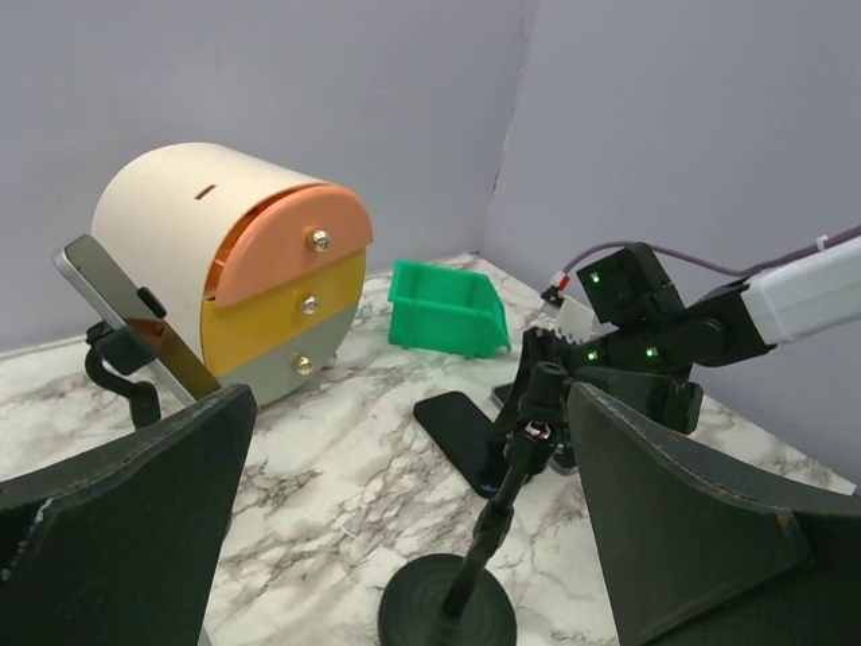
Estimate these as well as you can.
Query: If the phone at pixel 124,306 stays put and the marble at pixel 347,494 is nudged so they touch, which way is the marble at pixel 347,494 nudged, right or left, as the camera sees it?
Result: left
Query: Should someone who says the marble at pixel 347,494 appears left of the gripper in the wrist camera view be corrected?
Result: no
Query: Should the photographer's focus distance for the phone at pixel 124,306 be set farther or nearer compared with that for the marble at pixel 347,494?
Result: nearer
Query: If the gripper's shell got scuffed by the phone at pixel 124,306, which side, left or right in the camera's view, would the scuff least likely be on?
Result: right
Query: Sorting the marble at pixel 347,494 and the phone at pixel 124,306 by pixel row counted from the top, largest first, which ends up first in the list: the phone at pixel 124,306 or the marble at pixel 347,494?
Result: the marble
